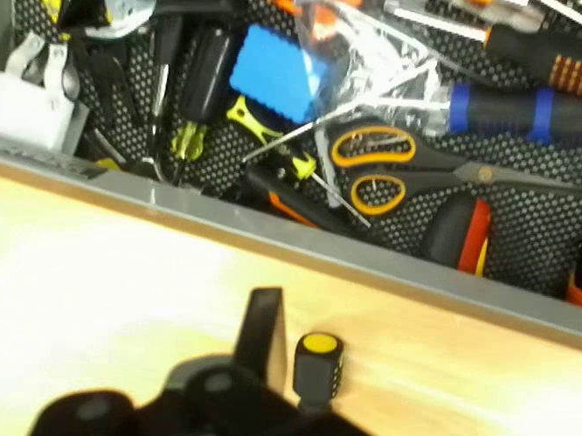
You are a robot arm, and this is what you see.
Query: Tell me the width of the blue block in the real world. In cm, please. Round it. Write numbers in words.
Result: Six centimetres.
